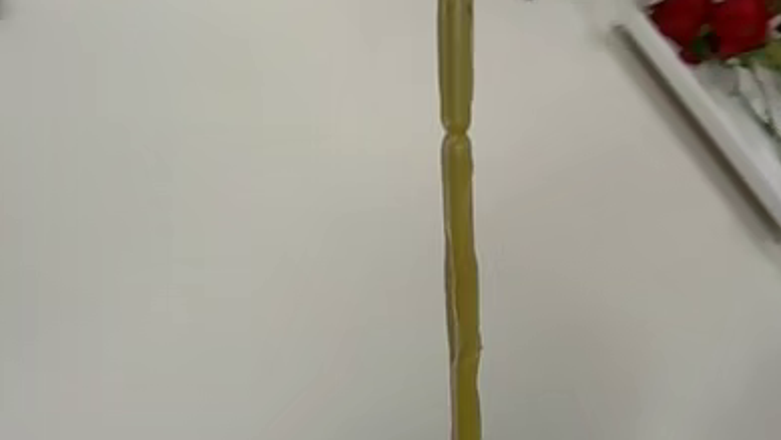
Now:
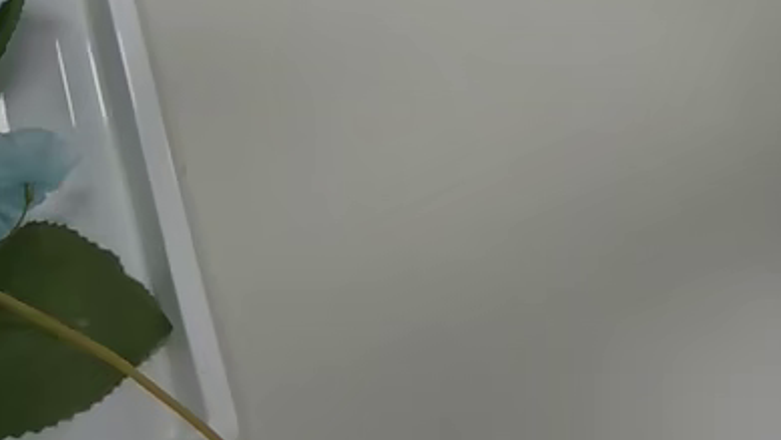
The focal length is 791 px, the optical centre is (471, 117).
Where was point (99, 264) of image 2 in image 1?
out of view
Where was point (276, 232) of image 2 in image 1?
out of view
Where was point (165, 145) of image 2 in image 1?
out of view
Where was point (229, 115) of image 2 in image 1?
out of view
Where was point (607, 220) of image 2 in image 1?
out of view
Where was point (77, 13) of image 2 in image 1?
out of view
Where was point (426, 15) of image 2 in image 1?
out of view
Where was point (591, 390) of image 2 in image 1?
out of view
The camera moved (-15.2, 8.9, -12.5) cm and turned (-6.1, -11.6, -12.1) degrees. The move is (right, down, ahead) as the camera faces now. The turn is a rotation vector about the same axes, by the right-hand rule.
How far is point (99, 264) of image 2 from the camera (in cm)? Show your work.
In image 1: out of view, so can't triangulate
Depth by eye: about 35.0 cm
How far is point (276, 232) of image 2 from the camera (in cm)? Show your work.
In image 1: out of view, so can't triangulate
Depth by eye: about 42.6 cm
